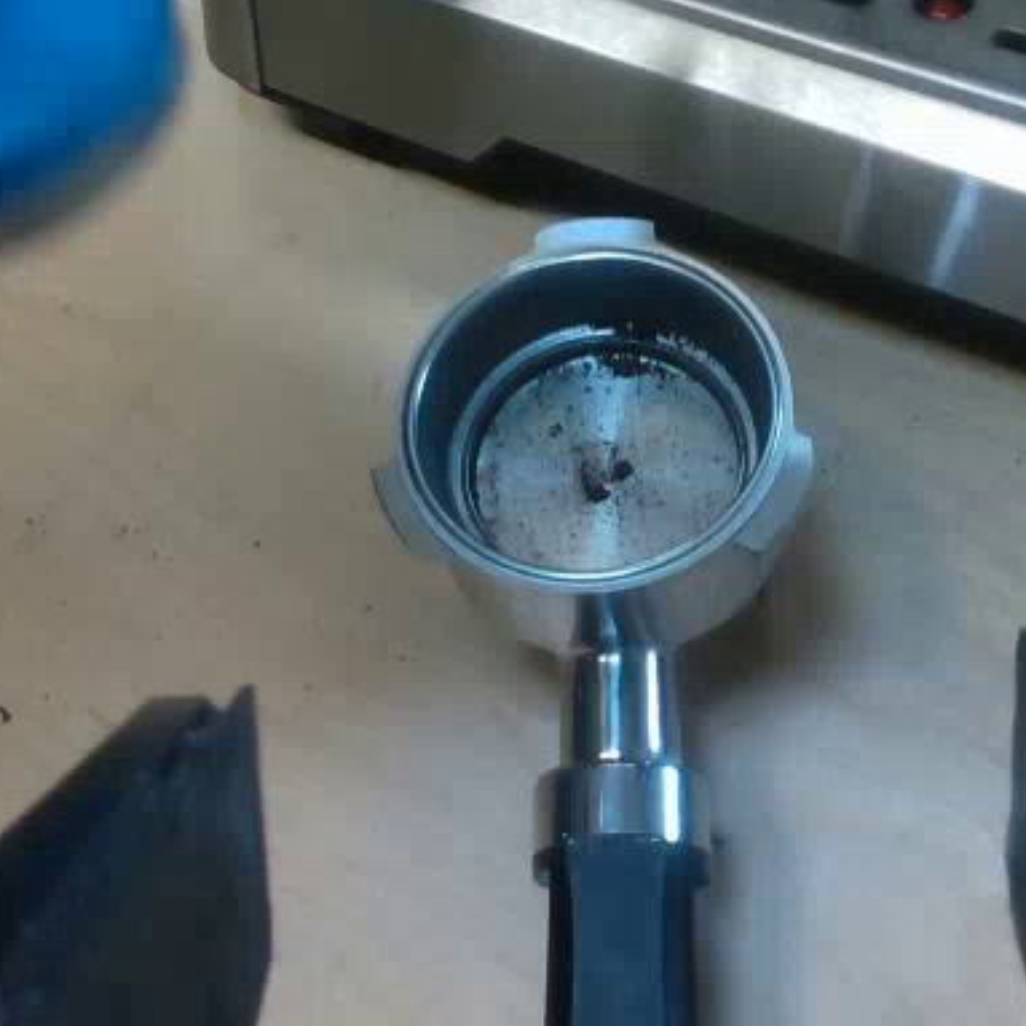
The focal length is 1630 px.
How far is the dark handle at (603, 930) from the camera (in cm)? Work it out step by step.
Actual span ≈ 2.0 cm
Edges: (550, 930), (692, 930)
Apparent span = 692 − 550 = 142 px
Distance from the camera = focal length × actual span / apparent span = 1630 × 2.0 / 142 = 23.0 cm
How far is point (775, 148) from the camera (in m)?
0.297
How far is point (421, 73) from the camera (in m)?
0.335
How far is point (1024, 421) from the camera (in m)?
0.309
